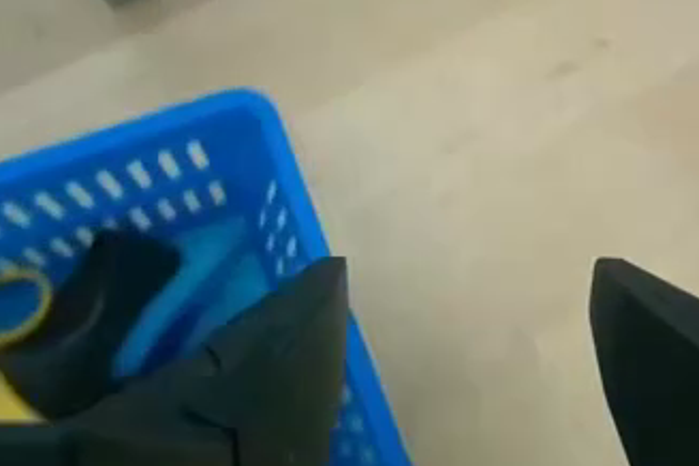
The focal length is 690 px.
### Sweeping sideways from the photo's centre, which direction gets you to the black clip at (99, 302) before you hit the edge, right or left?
Left

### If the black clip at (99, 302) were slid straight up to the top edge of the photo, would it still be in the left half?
Yes

